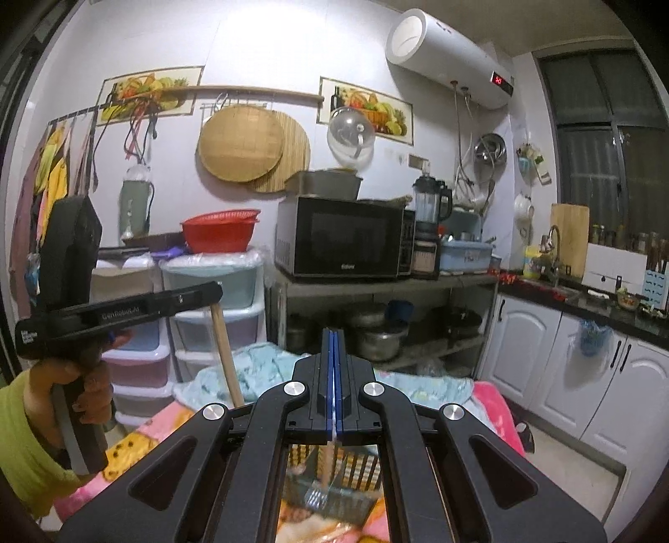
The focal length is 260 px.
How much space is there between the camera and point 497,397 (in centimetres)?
53.3

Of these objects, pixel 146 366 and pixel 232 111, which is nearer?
pixel 146 366

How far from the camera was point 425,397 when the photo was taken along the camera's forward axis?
558 mm

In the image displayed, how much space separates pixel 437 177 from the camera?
1.382 metres

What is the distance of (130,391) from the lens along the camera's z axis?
0.676 metres

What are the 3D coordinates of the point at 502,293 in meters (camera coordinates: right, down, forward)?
(0.946, 0.107, 1.196)

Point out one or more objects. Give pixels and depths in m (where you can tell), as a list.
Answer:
- wooden-handled fork [316,496]
- microwave [343,238]: 0.839 m

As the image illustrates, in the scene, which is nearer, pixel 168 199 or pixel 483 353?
pixel 168 199

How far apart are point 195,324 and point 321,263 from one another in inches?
18.69

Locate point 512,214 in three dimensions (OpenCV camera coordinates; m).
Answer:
(1.173, -0.390, 1.335)

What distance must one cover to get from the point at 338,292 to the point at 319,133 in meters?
0.774

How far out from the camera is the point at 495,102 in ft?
3.821

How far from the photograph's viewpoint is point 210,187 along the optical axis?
3.163ft

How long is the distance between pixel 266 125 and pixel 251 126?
0.066m

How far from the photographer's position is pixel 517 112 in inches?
48.46

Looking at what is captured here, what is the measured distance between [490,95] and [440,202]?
1017 mm

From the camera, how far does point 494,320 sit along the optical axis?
124.0 centimetres

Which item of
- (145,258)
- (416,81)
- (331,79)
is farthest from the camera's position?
(416,81)
